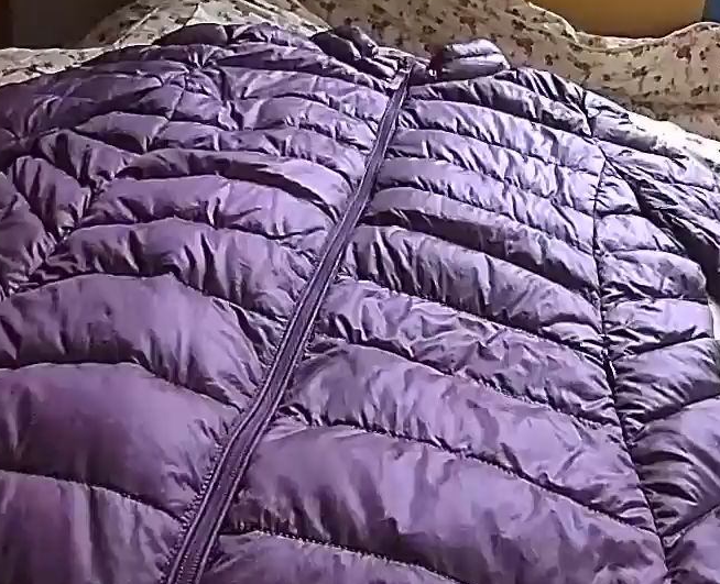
The point at (32, 373) — depth? -> Approx. 0.230 metres.
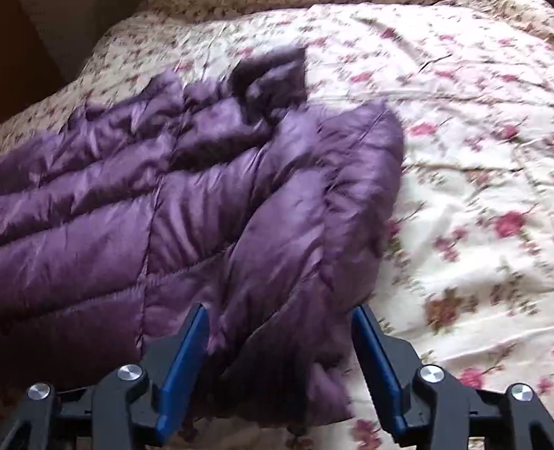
The point at (140, 202) — depth? -> Approx. 0.182 metres.
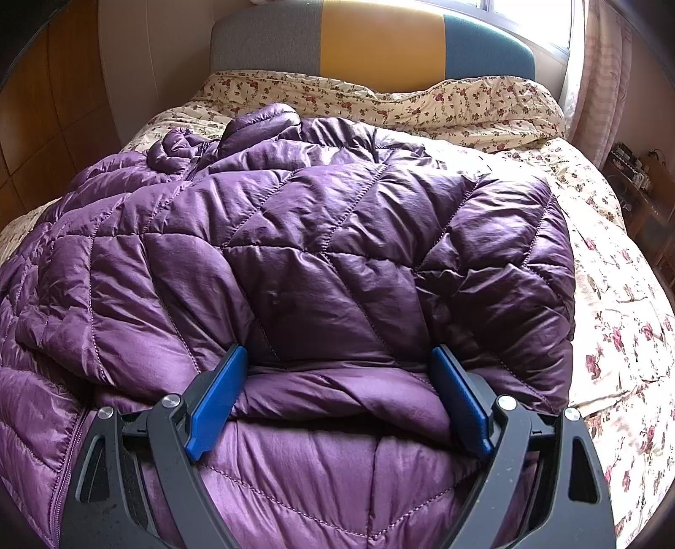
The point at (403, 121) — depth? -> Approx. 0.635 metres.
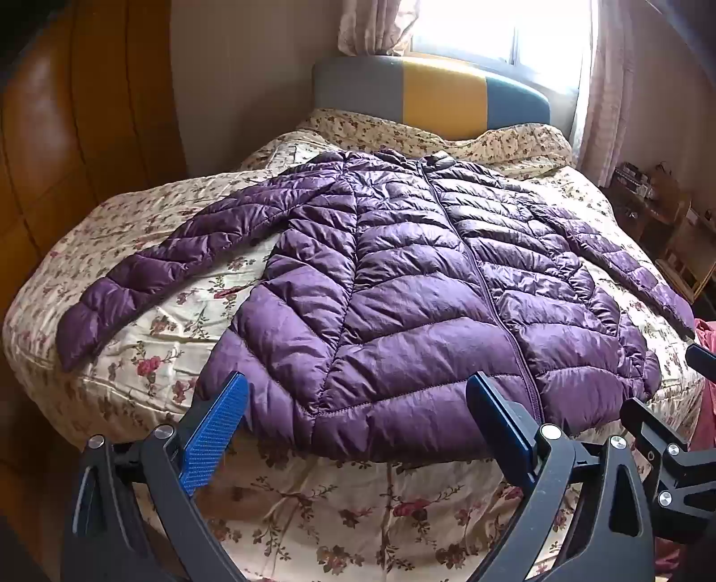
The point at (228, 92) — depth? -> Approx. 1.010 metres.
